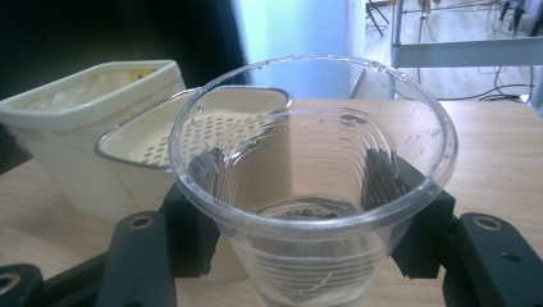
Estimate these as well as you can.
1. Check whether point (512, 39) lies at a greater depth than point (210, 50). (Y/N)
N
2. Give the depth of point (50, 145) relative to the camera. [m]
0.28 meters
3. Depth-wise, which is further back, point (306, 143) or point (538, 163)?
point (538, 163)
4. Say the depth of point (360, 24). [m]
1.92 meters
